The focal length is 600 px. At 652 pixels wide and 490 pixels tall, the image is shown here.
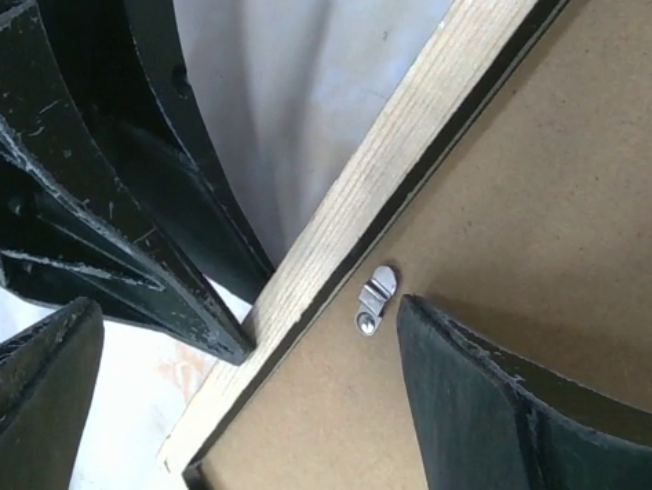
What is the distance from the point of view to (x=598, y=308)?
0.122m

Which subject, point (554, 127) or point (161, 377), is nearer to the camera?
point (554, 127)

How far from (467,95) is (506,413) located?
0.211 feet

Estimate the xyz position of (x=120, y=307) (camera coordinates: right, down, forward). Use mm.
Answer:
(-63, 19, 178)

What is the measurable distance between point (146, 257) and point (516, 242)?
9.2cm

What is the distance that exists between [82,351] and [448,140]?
0.093 meters

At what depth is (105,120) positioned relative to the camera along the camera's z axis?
175mm

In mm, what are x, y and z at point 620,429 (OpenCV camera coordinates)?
(36, 22, 77)

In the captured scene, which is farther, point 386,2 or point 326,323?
point 326,323

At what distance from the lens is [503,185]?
0.430ft

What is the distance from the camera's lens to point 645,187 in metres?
0.113

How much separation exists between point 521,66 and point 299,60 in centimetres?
7.6

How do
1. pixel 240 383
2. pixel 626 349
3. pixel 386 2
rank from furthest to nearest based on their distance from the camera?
1. pixel 240 383
2. pixel 386 2
3. pixel 626 349

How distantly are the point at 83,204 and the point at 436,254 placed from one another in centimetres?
8.7

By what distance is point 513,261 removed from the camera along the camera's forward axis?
0.133 meters

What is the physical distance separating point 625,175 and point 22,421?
0.114 metres

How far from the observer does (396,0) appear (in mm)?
153

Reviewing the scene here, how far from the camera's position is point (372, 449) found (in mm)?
171

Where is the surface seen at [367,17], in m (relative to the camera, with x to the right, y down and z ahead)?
(0.011, -0.061, 0.160)

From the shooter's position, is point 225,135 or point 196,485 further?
point 196,485

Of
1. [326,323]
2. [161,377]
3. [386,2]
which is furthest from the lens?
[161,377]

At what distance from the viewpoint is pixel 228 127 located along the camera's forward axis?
20.8cm

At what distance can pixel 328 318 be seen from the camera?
0.174 meters
